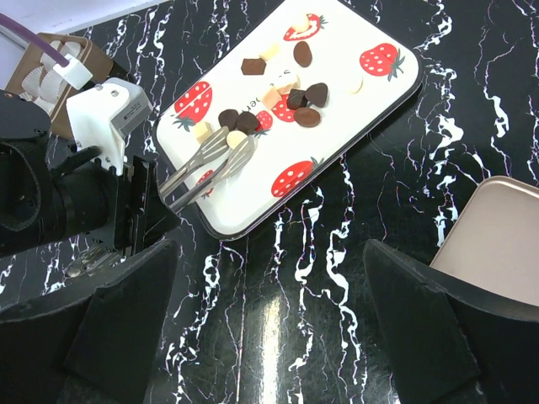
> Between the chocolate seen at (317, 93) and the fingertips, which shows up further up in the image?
the chocolate seen at (317, 93)
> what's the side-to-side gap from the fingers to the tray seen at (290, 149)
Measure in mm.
27 mm to the right
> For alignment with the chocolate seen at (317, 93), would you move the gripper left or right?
right
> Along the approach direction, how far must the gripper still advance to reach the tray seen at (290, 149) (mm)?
268 mm
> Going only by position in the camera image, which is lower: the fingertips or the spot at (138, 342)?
the spot at (138, 342)
